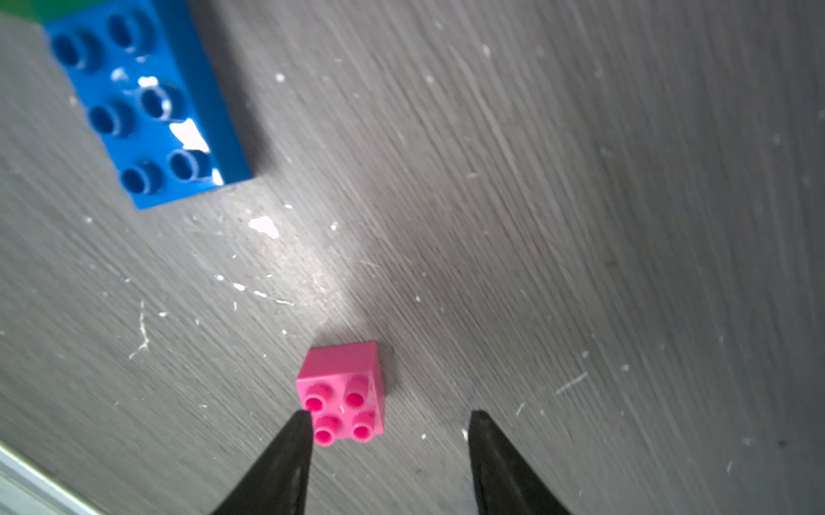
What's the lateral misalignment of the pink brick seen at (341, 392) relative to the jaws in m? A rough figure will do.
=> The arm's lateral step to align the jaws with the pink brick seen at (341, 392) is 0.02 m left.
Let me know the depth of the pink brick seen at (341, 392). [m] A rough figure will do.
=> The pink brick seen at (341, 392) has a depth from the camera of 0.11 m.
